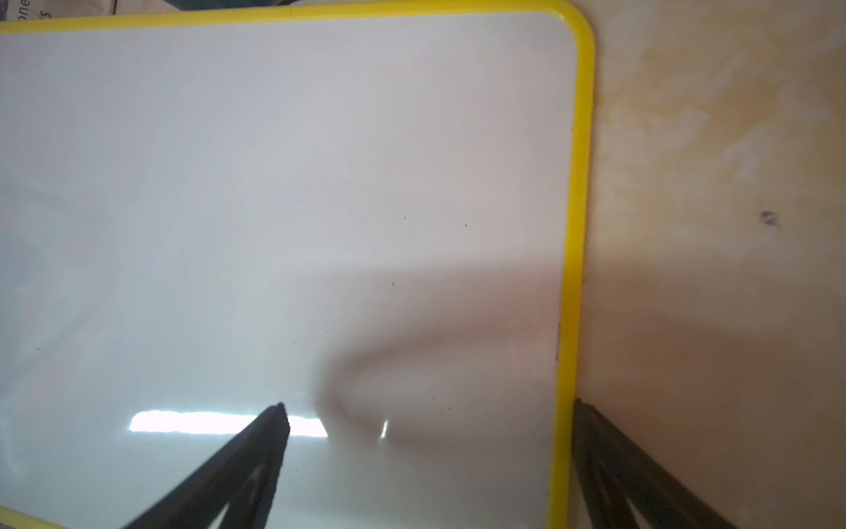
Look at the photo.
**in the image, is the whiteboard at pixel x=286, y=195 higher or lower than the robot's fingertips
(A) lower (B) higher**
B

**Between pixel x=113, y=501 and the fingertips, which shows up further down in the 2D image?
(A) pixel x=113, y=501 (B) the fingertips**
A

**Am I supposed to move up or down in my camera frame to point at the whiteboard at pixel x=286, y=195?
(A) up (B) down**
A

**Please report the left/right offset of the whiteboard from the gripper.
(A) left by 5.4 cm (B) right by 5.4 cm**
A

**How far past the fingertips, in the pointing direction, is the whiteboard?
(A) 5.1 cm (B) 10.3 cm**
A

